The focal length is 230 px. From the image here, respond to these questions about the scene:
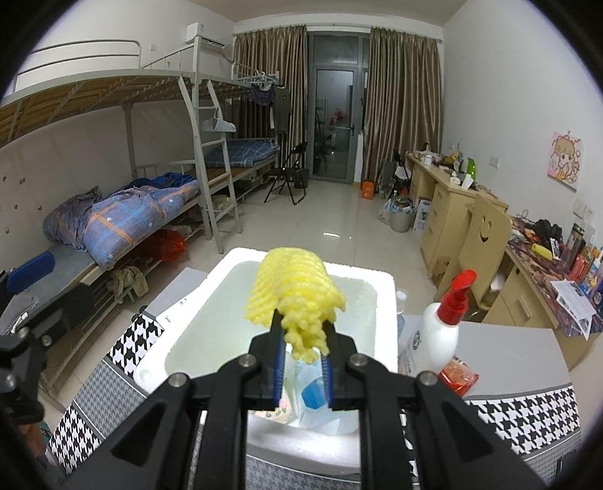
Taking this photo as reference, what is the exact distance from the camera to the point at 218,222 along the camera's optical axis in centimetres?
233.3

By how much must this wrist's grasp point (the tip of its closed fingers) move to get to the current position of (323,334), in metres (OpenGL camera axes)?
(0.008, 0.005, 0.040)

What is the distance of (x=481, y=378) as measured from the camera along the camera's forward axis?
0.814 ft

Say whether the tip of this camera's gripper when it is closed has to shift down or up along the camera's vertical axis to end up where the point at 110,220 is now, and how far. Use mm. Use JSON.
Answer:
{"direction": "up", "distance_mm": 223}

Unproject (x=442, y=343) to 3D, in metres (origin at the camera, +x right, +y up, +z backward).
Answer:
(0.132, -0.082, -0.178)

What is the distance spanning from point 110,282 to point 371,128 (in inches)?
140.78

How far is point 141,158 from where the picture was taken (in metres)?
1.900

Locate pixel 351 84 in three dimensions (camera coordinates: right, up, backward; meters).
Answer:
(0.768, 2.656, -2.773)

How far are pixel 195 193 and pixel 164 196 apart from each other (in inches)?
13.06

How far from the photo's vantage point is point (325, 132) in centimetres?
331.1

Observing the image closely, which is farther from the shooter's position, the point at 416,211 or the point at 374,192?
the point at 374,192

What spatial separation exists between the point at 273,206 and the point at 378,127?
1957 mm

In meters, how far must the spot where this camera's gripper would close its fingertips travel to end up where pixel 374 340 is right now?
0.064

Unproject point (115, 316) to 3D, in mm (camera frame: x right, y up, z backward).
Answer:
(-1283, -409, -1165)

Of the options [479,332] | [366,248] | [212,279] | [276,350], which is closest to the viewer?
[276,350]

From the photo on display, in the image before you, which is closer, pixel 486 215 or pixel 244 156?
pixel 486 215

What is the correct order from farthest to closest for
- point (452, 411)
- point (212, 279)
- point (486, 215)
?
1. point (486, 215)
2. point (212, 279)
3. point (452, 411)

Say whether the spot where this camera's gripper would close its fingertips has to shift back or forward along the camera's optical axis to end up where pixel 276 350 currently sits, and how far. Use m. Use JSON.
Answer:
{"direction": "back", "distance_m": 0.049}

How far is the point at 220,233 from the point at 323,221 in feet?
3.500

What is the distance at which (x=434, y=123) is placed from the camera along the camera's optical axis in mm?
2575

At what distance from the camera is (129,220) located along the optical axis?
3.096 ft

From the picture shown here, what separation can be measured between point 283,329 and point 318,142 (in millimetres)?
3841

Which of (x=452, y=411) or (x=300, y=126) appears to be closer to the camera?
(x=452, y=411)

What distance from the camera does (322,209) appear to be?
267.7 cm

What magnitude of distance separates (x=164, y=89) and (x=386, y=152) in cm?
298.9

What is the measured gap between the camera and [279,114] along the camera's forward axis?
2801 mm

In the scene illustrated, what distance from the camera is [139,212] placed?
1013 mm
